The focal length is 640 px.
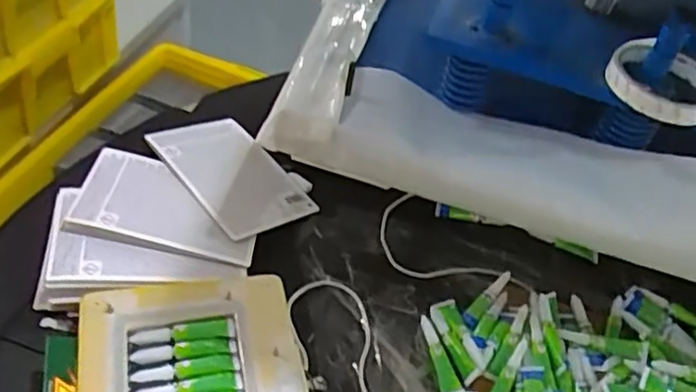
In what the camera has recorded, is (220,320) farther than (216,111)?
No

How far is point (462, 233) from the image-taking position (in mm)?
701

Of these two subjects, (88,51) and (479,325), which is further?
(88,51)

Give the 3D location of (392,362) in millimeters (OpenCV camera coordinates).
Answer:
(40, 150, 578)

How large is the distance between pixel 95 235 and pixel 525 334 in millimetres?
403

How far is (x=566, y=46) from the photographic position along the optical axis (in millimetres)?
535

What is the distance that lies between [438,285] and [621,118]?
0.232 metres

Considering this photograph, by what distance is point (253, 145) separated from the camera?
725 mm

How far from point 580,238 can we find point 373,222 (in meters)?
0.224

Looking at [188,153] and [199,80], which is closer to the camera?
[188,153]

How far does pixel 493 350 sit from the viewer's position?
0.585 meters

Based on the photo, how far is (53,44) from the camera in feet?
3.048

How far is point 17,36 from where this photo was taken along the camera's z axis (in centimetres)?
84.2

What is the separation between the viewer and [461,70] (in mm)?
562

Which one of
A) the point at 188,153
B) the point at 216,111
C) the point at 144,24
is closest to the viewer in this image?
the point at 188,153

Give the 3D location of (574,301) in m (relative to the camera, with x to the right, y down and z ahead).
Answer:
(0.225, 0.105, 0.638)

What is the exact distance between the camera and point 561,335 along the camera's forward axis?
0.599 metres

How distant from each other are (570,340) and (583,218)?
5.40 inches

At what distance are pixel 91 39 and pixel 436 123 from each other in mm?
694

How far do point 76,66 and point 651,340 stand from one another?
34.86 inches

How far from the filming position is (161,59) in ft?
3.741

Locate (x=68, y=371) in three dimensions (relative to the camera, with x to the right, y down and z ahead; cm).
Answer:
(-21.3, 13.3, 48.9)

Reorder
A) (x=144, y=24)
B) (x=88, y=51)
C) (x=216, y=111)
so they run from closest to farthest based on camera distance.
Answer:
(x=216, y=111) → (x=88, y=51) → (x=144, y=24)
